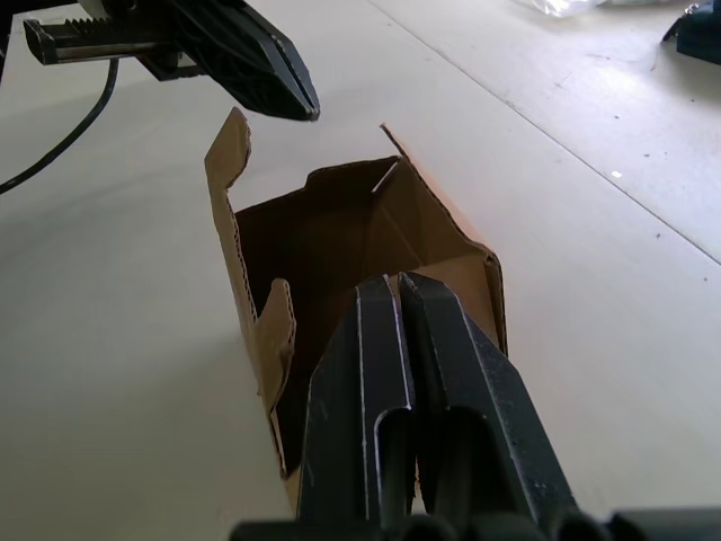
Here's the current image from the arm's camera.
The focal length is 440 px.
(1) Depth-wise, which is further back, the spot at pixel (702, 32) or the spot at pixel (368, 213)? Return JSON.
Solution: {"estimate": "spot at pixel (702, 32)"}
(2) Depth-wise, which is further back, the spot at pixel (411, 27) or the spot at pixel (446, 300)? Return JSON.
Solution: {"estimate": "spot at pixel (411, 27)"}
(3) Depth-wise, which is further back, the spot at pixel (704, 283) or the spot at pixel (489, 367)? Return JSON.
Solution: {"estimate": "spot at pixel (704, 283)"}
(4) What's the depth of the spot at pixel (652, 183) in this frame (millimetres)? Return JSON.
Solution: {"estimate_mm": 262}
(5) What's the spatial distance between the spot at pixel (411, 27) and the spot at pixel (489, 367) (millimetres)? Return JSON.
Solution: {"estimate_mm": 447}
